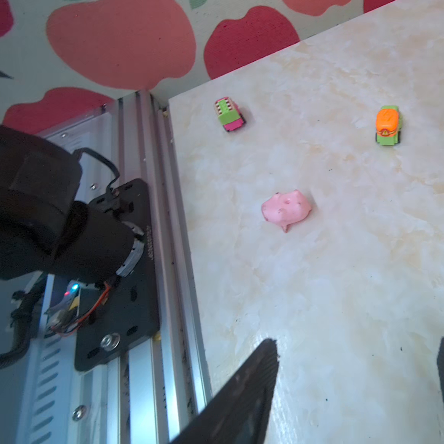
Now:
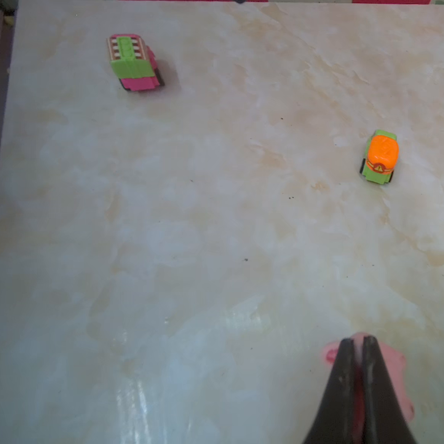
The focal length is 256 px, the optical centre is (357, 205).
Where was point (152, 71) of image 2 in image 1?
[238, 115]
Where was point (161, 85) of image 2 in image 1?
[244, 122]
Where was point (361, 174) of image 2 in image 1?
[376, 142]
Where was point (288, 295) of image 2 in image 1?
[335, 227]
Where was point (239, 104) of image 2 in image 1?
[290, 119]
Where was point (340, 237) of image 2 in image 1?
[366, 186]
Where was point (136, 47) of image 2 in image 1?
[228, 103]
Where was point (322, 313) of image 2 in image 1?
[358, 234]
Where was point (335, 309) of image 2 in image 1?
[366, 231]
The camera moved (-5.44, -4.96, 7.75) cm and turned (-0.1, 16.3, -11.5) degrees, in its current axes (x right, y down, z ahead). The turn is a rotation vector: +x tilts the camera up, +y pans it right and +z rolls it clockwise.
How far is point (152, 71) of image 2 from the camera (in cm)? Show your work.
Match in image 1: (238, 115)
Lens distortion: small, but non-square pixels can throw off triangulation
Depth ~ 21.3 cm
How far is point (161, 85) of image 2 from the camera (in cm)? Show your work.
Match in image 1: (244, 122)
Lens distortion: small, but non-square pixels can throw off triangulation
Depth ~ 23.4 cm
